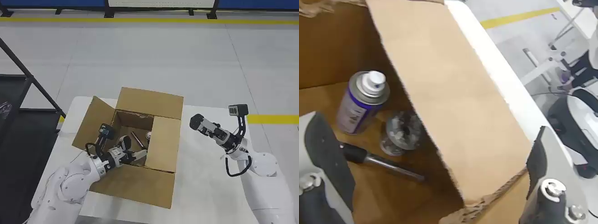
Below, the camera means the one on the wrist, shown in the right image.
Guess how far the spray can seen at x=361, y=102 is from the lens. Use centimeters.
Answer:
23.0 cm.
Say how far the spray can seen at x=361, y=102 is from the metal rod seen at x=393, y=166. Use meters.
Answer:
0.111 m.
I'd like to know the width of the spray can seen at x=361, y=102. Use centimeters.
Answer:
4.3 cm.
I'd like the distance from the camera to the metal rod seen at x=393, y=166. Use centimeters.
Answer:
30.0 cm.
